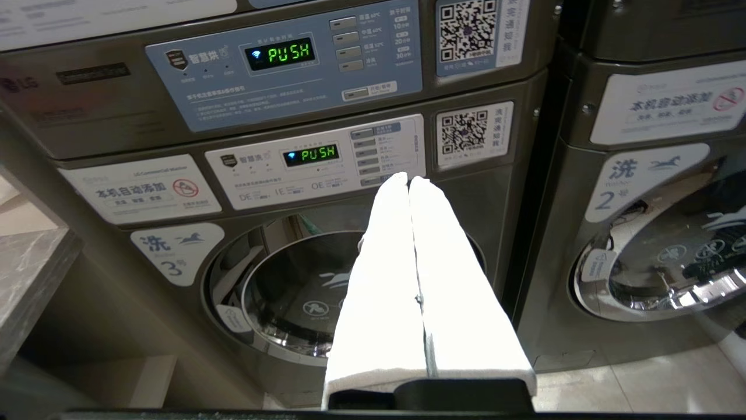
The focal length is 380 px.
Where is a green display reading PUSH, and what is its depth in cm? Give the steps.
Location: (270, 56)
Edges: (247, 60), (312, 48)
Span in pixels = √((312 − 247)² + (60 − 48)²) = 66 px
Real span ≈ 6.9 cm
Depth = focal length × real span / span in pixels = 380 × 6.9 / 66 = 39.7 cm
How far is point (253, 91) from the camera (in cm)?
42.3
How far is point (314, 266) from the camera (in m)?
0.704
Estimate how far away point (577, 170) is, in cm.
59.2
